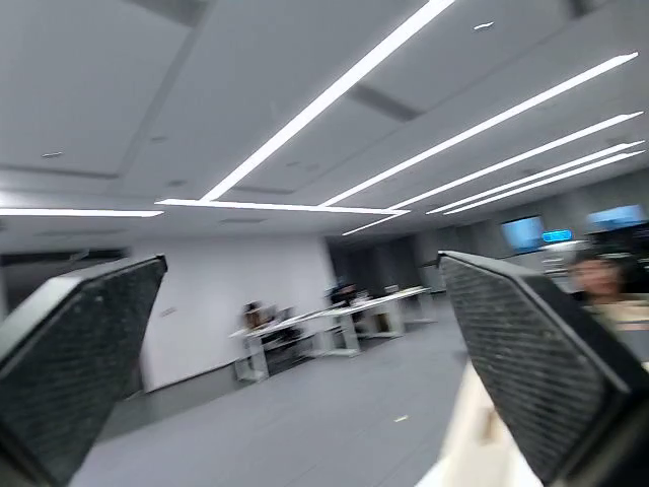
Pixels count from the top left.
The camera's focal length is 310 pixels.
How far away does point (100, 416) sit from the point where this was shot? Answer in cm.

6.4 centimeters

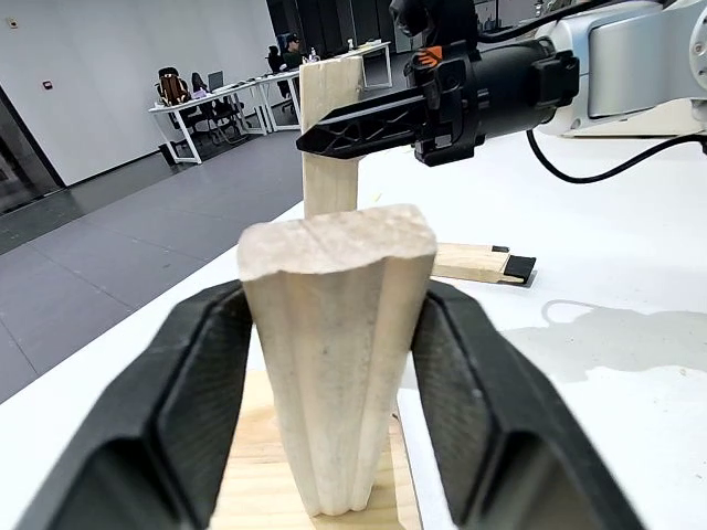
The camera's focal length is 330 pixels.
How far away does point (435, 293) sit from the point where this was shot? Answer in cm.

7.8 centimeters

